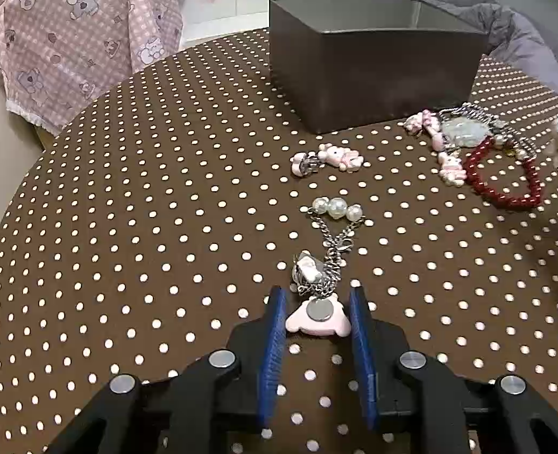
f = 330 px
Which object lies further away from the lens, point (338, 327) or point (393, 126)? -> point (393, 126)
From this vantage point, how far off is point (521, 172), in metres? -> 0.178
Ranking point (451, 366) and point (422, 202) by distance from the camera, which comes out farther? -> point (422, 202)
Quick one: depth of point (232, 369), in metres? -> 0.076
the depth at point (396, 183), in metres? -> 0.173
